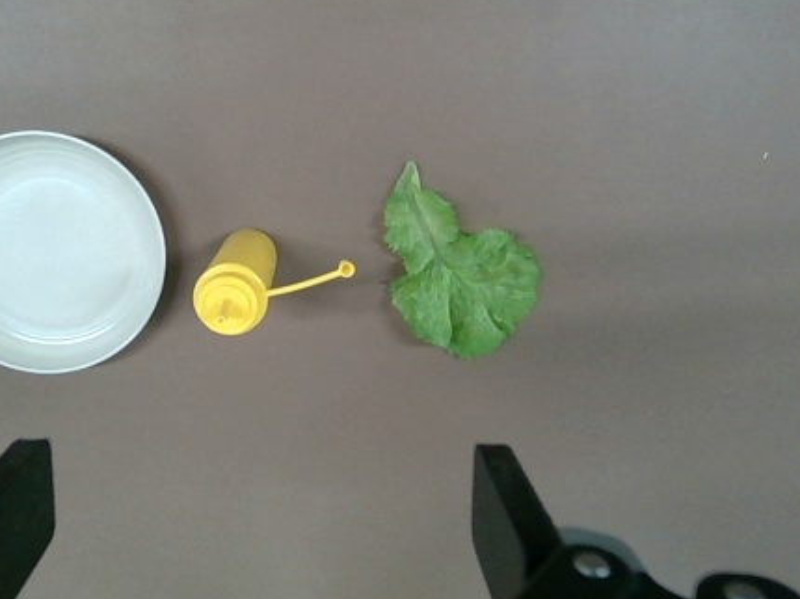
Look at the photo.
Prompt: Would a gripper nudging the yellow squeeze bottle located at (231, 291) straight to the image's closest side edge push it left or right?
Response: Left

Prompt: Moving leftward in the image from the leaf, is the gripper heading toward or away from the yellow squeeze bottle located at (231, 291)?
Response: Toward

